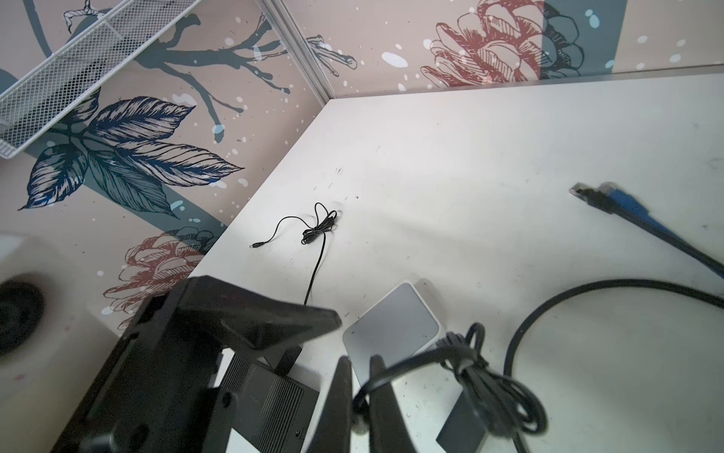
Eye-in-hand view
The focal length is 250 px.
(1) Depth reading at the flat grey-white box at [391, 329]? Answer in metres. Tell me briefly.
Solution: Roughly 0.27 m from the viewpoint.
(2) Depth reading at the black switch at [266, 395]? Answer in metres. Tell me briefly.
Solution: Roughly 0.30 m from the viewpoint.
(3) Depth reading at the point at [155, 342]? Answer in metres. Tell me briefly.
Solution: Roughly 0.12 m from the viewpoint.
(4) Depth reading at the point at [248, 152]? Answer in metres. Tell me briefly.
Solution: Roughly 0.68 m from the viewpoint.
